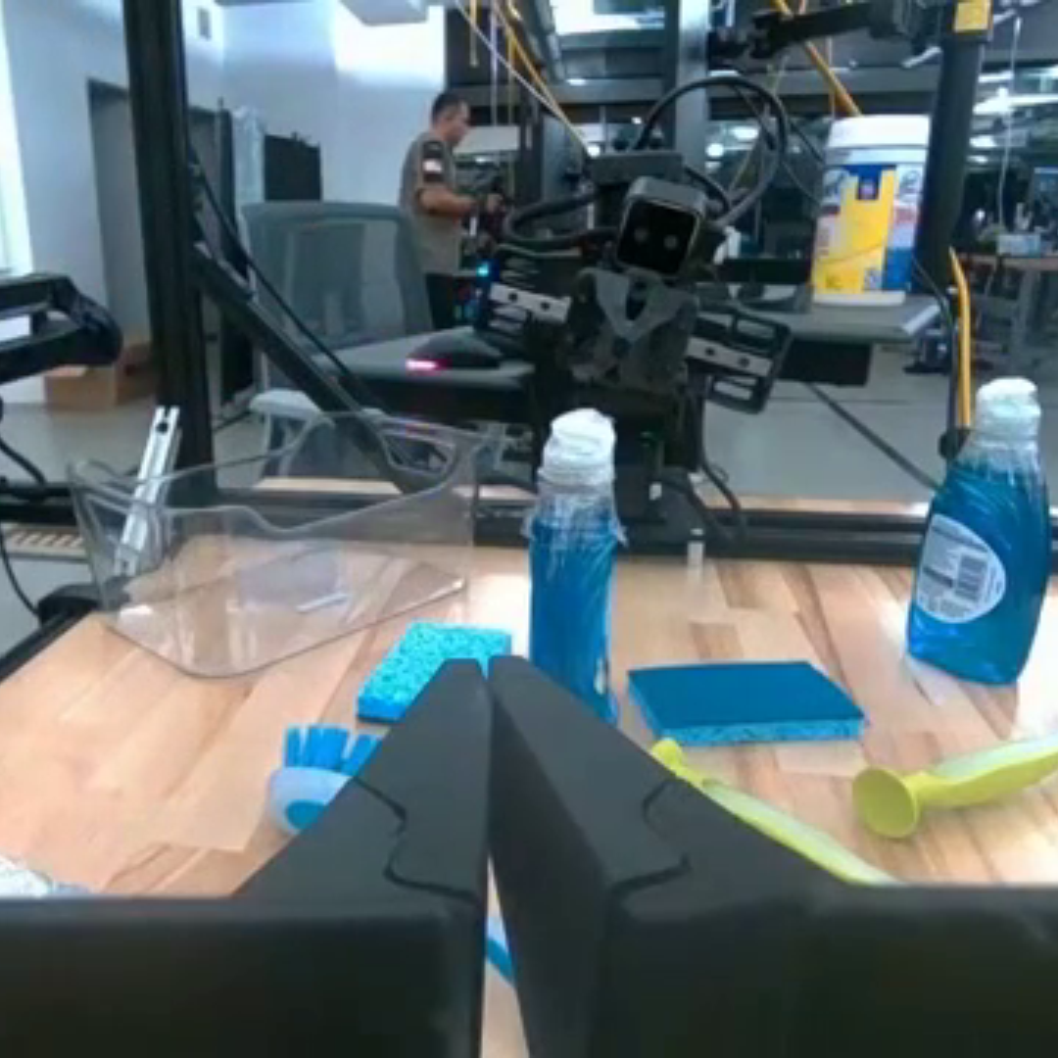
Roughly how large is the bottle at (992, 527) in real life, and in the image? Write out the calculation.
True size ~ 16.5 cm
Opposite edges: (960, 674), (1025, 381)
Size in the image = sqrt((1025 - 960)**2 + (674 - 381)**2) = 300 px
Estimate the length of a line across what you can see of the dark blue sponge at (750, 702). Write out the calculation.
True size ~ 11.1 cm
Opposite edges: (639, 707), (848, 698)
Size in the image = sqrt((848 - 639)**2 + (707 - 698)**2) = 209 px
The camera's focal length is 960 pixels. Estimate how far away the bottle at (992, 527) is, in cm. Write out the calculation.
Depth = focal length * true size / size in the image = 960 * 16.5 / 300 = 52.8 cm
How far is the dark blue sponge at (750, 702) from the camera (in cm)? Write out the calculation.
Depth = focal length * true size / size in the image = 960 * 11.1 / 209 = 51.0 cm
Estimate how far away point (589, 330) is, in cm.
56.2
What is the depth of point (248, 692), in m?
0.537
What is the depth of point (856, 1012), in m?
0.036
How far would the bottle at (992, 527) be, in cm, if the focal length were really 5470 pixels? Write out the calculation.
Depth = focal length * true size / size in the image = 5470 * 16.5 / 300 = 300.9 cm
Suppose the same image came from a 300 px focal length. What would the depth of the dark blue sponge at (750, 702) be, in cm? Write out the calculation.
Depth = focal length * true size / size in the image = 300 * 11.1 / 209 = 15.9 cm
